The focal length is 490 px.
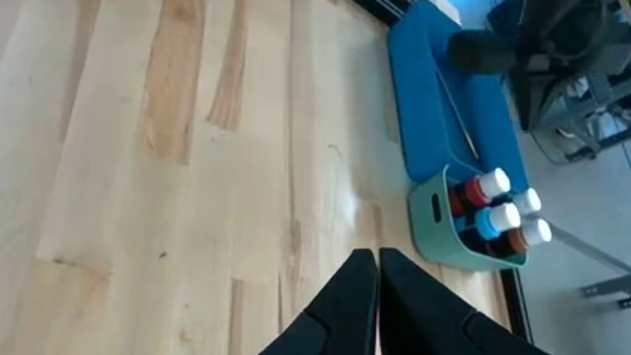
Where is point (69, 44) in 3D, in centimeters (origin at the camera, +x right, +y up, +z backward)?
(-17.5, 9.5, -35.9)

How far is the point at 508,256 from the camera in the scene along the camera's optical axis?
54.7 centimetres

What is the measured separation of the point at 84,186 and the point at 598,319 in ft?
10.77

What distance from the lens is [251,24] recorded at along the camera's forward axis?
501mm

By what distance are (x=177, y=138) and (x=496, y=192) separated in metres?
0.33

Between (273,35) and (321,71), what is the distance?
67mm

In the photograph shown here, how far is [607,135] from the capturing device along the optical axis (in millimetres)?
3466

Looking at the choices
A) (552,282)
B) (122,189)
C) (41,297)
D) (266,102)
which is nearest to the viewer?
(41,297)

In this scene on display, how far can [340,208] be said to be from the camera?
481mm

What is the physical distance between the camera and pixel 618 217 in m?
3.83

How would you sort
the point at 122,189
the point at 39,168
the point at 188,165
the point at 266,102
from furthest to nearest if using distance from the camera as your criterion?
the point at 266,102
the point at 188,165
the point at 122,189
the point at 39,168

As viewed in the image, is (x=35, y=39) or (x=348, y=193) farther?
(x=348, y=193)

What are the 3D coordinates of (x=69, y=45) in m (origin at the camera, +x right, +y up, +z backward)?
(-0.175, 0.094, -0.359)

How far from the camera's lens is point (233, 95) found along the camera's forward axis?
446 mm

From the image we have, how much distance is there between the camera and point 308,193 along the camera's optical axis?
0.46 metres

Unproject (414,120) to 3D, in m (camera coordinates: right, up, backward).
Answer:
(0.121, 0.069, -0.596)

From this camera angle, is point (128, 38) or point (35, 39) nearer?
point (35, 39)

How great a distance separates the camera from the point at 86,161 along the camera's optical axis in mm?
333

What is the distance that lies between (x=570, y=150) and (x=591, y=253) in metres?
0.82

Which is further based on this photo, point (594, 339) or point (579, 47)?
point (594, 339)

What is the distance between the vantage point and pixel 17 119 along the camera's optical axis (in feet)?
1.03

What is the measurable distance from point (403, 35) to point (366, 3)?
6.7 centimetres

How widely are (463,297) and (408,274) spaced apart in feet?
1.68
